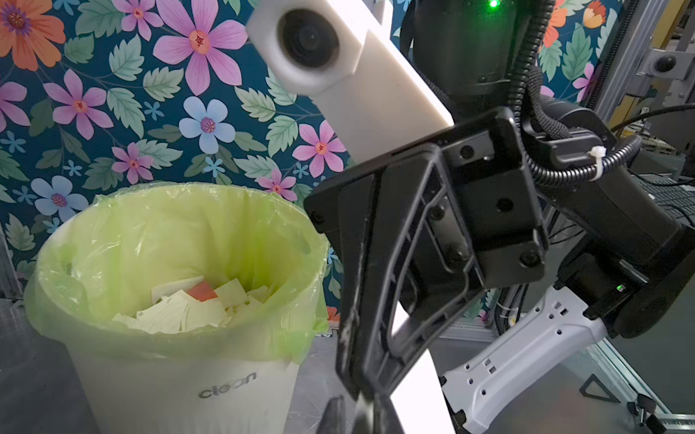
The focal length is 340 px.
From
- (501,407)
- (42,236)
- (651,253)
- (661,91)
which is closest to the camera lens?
(651,253)

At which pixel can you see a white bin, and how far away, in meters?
[179, 414], 0.305 meters

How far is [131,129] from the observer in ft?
1.881

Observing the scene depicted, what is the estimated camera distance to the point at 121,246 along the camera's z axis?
0.413 m

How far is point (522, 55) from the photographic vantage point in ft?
0.582

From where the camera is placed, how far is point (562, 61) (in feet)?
1.779

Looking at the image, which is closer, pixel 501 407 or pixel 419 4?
pixel 419 4

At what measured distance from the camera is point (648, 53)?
52.0cm

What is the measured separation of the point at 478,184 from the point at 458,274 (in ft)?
0.119

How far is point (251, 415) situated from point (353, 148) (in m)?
0.317

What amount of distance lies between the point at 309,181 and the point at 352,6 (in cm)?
51.3

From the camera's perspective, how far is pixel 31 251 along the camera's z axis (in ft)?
2.171

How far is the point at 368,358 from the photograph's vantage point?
9.7 centimetres

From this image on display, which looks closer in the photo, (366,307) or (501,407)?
(366,307)

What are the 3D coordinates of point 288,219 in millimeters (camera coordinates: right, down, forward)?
(-76, 4, 443)

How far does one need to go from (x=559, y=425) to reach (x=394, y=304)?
2.281 ft

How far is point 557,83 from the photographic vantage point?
0.557 meters

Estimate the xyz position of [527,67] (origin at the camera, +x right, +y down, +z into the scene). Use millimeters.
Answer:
(98, -76, 180)
